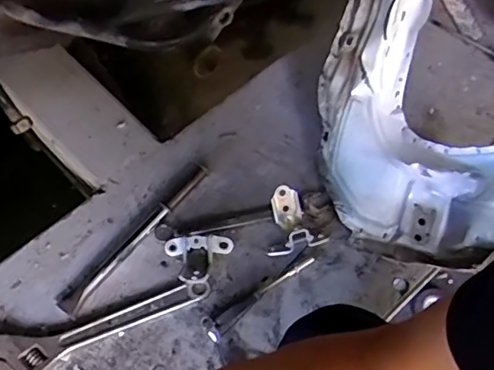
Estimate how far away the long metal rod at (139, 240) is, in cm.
93.5
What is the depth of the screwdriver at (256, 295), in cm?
89.4
